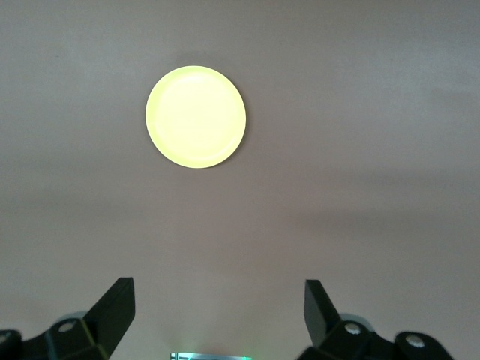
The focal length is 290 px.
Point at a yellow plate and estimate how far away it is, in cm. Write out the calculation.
Pixel: (196, 116)
Opposite edges: (195, 66), (195, 167)
Apparent size = 167 - 66 = 101 px
Real size: about 18.4 cm
Depth = focal length * real size / apparent size = 290 * 18.4 / 101 = 52.8 cm
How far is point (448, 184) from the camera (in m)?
0.561
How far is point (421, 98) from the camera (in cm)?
52.5
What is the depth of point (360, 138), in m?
0.546
